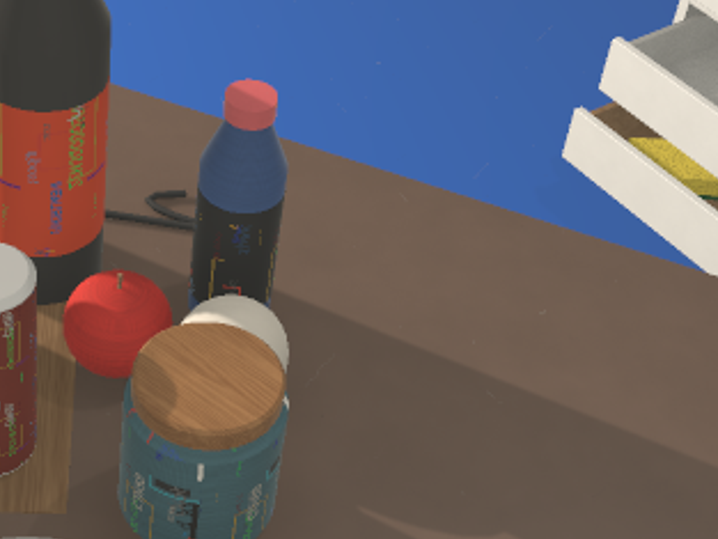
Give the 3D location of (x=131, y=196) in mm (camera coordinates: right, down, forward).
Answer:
(-152, -49, 1067)

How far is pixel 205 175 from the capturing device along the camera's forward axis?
36.12 inches

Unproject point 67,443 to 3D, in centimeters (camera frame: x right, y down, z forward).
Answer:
(-16.4, 9.8, 90.6)

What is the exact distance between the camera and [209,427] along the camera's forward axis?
79.6 cm

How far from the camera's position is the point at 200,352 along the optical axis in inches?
32.76

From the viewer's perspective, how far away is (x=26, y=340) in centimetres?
82.3

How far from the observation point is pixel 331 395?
3.150 ft

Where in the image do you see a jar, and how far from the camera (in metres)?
[203, 439], 0.796 metres

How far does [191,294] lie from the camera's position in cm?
98.7

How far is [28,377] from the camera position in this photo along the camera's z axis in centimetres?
84.4

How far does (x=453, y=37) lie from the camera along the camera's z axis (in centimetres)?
237.8
